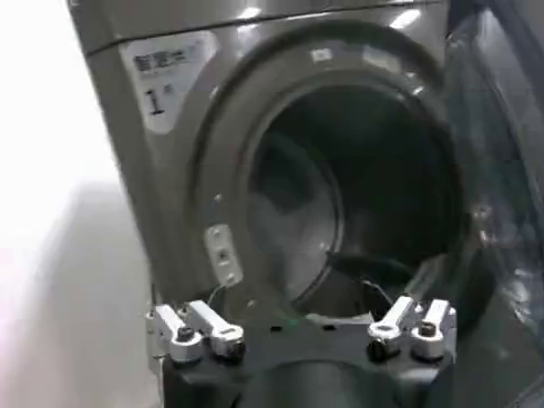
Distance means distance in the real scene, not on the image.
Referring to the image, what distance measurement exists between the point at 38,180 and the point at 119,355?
0.544 meters

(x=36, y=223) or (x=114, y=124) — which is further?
(x=36, y=223)

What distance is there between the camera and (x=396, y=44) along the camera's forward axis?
59.6 cm

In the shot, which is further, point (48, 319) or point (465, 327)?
point (48, 319)

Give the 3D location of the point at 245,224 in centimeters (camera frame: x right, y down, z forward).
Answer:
(-3.5, 2.8, 49.3)

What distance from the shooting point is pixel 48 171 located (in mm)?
1046

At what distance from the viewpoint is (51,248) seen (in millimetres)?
1027

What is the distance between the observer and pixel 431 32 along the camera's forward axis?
0.615 m

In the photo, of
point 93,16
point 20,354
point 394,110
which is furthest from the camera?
point 20,354

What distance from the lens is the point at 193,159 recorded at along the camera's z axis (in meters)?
0.484

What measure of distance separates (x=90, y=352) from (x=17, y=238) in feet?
1.206

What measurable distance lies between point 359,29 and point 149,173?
1.284 feet

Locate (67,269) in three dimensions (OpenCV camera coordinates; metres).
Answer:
(-0.576, 0.186, 1.035)

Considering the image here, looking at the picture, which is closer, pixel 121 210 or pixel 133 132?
pixel 133 132

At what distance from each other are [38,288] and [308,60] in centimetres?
93.9

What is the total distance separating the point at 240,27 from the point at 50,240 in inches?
33.37

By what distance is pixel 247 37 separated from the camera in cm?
51.4

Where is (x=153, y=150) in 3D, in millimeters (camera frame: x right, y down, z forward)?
(-151, -68, 472)

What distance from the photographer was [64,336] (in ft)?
3.310

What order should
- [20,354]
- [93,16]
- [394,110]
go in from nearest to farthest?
[93,16]
[394,110]
[20,354]

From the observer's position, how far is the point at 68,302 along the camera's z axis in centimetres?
102.5

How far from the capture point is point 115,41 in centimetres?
46.4

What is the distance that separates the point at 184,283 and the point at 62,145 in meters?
0.818
